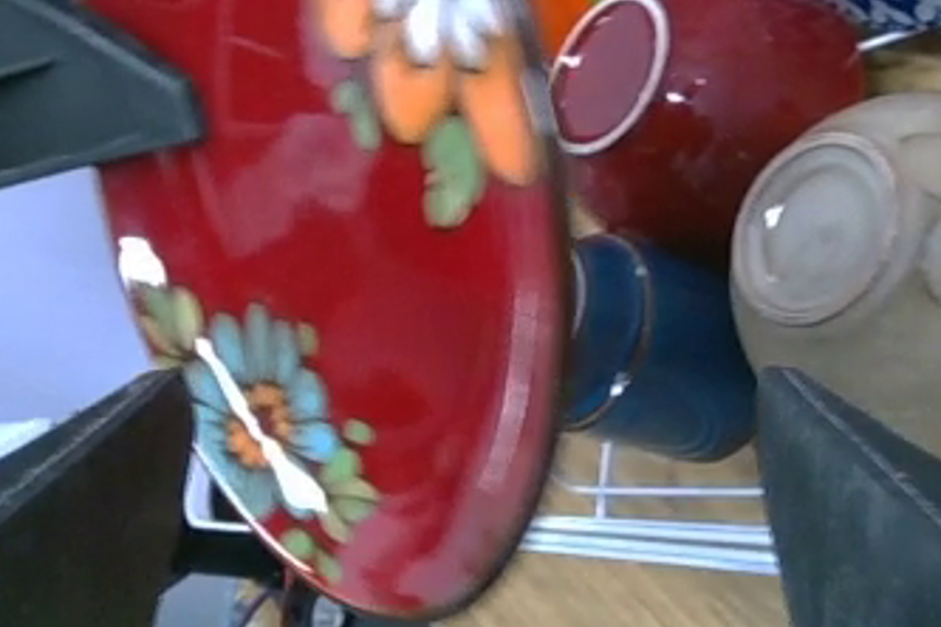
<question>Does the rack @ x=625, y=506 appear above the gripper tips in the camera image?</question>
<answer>no</answer>
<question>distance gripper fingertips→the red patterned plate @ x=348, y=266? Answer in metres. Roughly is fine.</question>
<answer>0.05</answer>
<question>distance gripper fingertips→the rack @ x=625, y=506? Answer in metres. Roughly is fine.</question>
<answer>0.31</answer>
